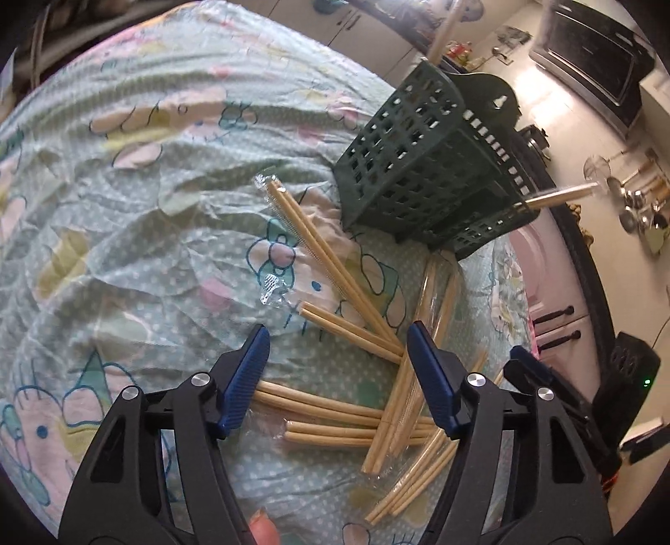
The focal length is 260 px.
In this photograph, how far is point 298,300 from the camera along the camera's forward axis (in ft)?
0.452

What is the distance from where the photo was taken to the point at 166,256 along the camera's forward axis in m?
0.104

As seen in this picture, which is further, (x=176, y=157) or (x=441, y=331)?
(x=441, y=331)

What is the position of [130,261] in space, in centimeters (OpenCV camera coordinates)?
(-9.5, -0.3, 9.2)

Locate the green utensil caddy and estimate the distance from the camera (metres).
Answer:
[423,168], 0.143 metres

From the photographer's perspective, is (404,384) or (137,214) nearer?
(137,214)

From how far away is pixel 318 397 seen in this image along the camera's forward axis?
11.8 centimetres

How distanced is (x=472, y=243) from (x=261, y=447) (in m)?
0.265

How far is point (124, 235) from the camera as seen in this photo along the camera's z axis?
3.69 inches

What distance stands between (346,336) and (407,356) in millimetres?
45

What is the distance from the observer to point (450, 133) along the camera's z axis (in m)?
0.114

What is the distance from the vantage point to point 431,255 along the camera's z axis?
0.240 metres

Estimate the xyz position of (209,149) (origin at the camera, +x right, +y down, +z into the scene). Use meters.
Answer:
(-0.080, -0.075, 0.140)

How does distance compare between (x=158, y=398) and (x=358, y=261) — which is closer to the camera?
(x=158, y=398)

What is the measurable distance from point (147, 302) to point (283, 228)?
0.289ft

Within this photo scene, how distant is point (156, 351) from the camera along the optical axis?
0.086 m

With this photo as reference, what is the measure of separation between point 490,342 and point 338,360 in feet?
0.704

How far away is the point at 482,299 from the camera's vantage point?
0.273m
